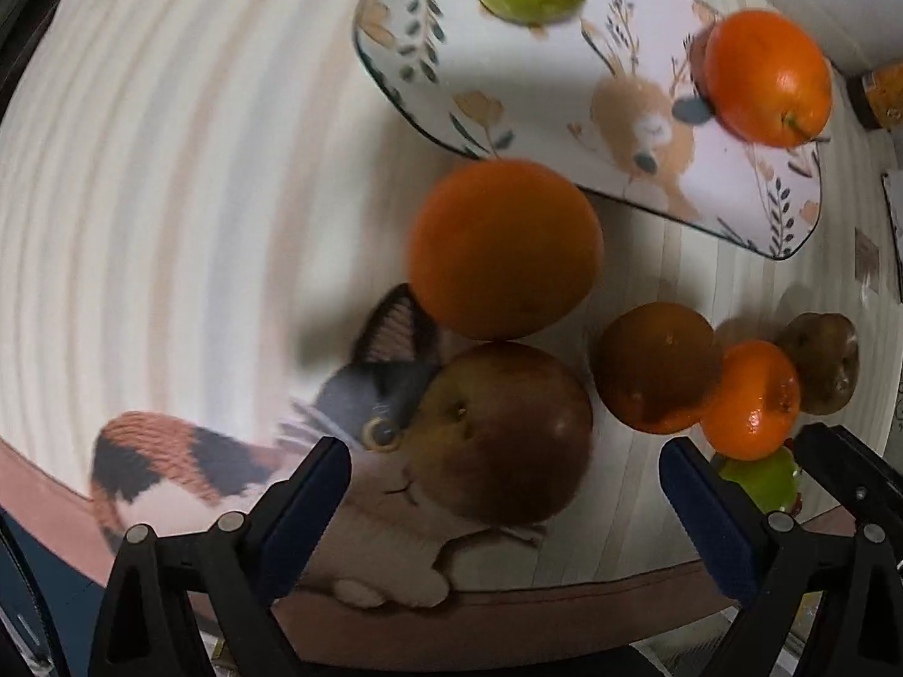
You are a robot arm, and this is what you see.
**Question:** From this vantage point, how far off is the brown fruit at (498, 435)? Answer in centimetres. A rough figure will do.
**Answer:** Looks like 11 cm.

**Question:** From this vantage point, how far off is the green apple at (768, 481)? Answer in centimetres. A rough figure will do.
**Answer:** Looks like 16 cm.

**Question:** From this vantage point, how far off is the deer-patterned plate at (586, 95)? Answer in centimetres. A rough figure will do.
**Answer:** Looks like 15 cm.

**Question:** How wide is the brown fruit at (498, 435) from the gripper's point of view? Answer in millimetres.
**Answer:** The brown fruit at (498, 435): about 60 mm.

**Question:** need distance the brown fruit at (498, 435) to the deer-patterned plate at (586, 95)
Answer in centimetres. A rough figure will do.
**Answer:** Somewhere around 15 cm.

